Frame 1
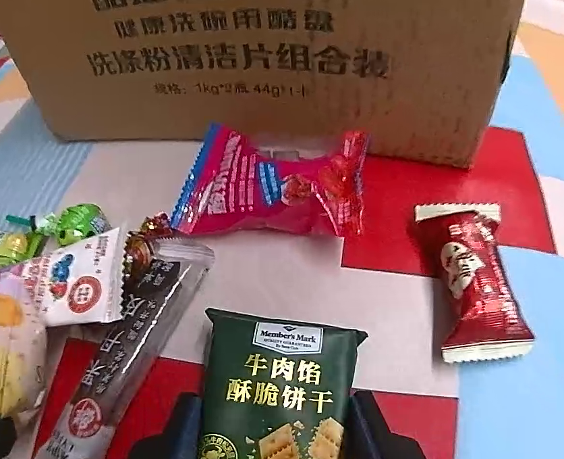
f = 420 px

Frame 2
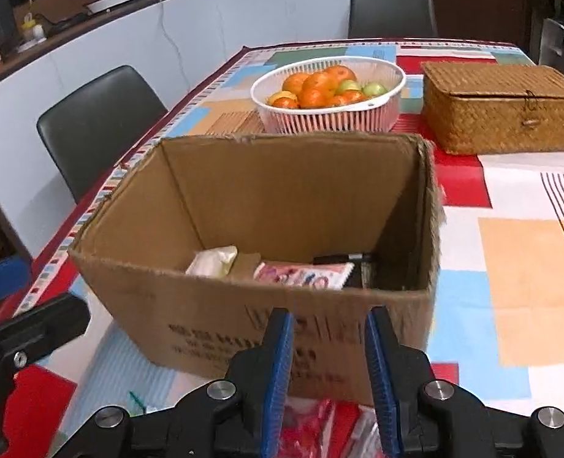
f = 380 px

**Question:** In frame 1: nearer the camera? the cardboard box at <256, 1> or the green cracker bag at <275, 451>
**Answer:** green cracker bag

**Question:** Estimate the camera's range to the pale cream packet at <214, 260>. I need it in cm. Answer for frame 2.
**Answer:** 35.7

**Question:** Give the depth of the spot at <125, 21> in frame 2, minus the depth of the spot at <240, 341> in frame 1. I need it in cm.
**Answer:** 108.1

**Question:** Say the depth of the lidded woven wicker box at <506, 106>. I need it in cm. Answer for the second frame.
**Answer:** 42.0

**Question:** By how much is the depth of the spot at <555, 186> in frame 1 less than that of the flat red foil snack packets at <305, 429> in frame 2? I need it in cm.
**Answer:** 5.8

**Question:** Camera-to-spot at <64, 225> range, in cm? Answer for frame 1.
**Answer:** 15.4

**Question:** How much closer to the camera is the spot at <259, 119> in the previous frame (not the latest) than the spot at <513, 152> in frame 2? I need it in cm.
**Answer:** 27.9

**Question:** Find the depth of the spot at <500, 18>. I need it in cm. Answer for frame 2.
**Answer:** 177.4

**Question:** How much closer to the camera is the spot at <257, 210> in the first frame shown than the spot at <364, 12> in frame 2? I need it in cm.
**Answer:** 126.4

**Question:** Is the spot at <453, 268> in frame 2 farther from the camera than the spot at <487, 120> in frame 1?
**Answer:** Yes.

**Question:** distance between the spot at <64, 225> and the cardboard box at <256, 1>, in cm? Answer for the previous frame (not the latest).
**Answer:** 11.4

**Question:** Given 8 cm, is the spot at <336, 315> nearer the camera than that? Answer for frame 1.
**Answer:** No.

